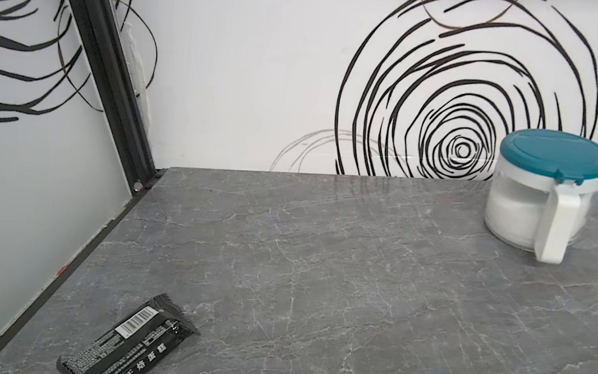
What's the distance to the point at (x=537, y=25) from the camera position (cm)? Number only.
42.4
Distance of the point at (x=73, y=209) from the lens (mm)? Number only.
431
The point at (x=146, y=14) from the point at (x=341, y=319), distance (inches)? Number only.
16.6
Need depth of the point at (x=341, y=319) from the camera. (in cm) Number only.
27.7
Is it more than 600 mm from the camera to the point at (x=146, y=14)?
No.
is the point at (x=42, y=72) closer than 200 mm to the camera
No.
